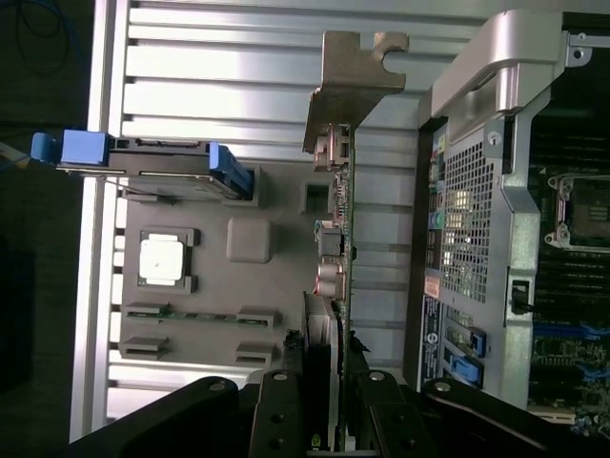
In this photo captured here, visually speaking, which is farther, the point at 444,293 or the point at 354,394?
the point at 444,293

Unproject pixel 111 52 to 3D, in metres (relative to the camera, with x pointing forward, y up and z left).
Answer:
(0.394, 0.192, 0.205)

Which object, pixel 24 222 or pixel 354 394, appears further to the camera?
pixel 24 222

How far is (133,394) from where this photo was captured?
1.287 feet

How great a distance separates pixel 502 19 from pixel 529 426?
0.23 metres

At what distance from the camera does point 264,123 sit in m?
0.39

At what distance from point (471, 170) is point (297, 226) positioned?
173 millimetres

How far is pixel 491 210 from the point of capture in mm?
242

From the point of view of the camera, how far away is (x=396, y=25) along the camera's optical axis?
1.267ft

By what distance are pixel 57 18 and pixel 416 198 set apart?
58.65 inches

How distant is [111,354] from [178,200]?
17.7 cm

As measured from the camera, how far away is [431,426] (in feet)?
0.32

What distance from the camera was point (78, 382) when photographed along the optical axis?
39.2 cm

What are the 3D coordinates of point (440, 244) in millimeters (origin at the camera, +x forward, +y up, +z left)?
(333, -10, -122)

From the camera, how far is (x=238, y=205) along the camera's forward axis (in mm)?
349

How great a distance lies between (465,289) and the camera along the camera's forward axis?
0.28m

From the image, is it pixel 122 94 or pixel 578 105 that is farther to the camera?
pixel 122 94

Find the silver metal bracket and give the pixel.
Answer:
[356, 67]
